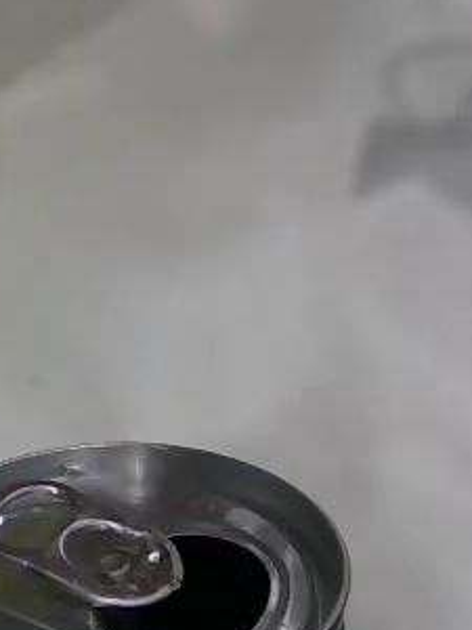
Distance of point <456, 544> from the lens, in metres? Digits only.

0.392

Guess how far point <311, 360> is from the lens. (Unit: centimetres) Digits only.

43.0

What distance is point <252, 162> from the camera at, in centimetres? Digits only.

50.0

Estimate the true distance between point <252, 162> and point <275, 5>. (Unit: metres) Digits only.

0.152

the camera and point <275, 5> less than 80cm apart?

yes

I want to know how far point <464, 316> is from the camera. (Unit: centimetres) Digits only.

47.4

